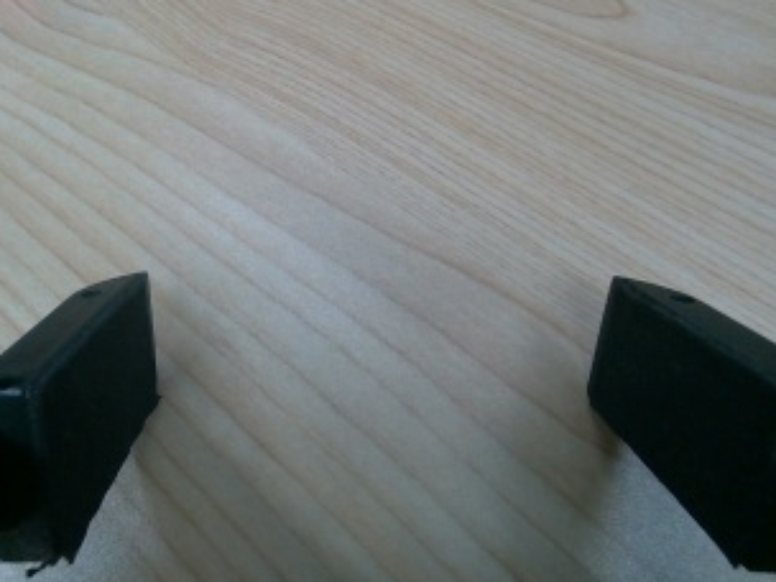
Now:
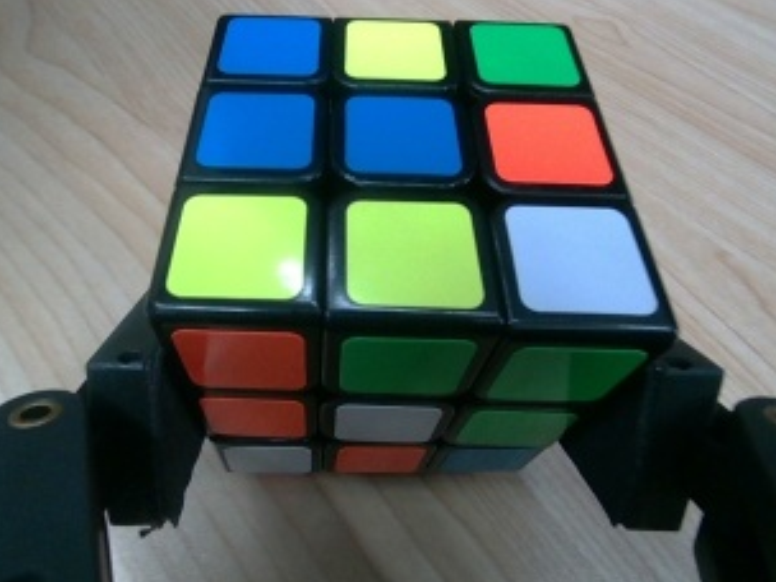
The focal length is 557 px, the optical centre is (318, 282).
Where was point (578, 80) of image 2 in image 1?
out of view
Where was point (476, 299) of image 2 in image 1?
out of view
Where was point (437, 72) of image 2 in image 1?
out of view
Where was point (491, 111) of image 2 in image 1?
out of view
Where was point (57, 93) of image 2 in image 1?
out of view
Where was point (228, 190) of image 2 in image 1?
out of view
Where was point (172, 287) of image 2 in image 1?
moved
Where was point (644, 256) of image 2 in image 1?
out of view
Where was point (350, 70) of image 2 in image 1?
out of view
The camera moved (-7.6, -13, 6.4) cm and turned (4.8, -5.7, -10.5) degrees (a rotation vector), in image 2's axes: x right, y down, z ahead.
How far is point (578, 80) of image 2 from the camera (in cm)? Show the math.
In image 1: out of view, so can't triangulate
Estimated depth: about 6.9 cm
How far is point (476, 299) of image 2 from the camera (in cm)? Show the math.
In image 1: out of view, so can't triangulate
Estimated depth: about 5.2 cm
